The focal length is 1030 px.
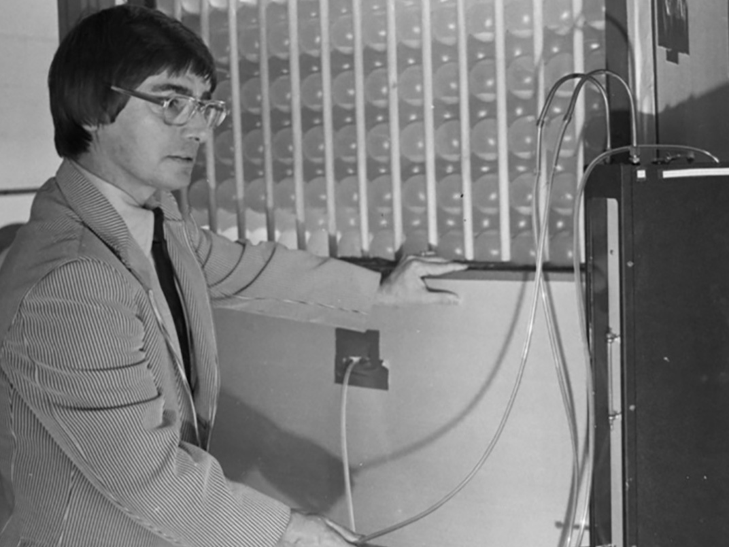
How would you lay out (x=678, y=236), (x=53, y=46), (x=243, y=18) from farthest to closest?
(x=53, y=46)
(x=243, y=18)
(x=678, y=236)

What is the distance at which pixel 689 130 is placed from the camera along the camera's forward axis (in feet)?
4.92

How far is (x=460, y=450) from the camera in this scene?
1.57 meters

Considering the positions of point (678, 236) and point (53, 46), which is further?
point (53, 46)

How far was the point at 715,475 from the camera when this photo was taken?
4.02 feet

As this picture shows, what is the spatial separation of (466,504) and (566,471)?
0.18m

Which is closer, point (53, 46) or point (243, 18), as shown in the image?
point (243, 18)

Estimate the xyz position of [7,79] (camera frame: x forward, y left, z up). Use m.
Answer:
(3.33, 1.15, 0.63)

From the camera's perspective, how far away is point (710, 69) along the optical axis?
1.59 metres

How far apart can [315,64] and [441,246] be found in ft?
1.19

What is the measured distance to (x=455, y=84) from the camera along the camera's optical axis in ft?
5.03

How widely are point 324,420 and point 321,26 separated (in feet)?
2.08

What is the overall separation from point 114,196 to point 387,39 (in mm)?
492

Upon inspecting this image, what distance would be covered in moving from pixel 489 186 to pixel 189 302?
47cm

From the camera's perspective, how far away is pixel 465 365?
1554 mm

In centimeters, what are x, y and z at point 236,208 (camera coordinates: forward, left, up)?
(175, 22, 11)

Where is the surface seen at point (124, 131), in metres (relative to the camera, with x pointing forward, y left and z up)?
(1.34, 0.31, 0.18)

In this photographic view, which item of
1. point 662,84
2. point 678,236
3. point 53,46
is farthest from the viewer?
point 53,46

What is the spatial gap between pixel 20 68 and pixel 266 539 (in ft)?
8.38

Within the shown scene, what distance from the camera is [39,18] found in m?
3.45

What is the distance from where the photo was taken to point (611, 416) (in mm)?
1242

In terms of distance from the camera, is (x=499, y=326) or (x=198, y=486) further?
(x=499, y=326)

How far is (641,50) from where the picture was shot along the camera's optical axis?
1380mm
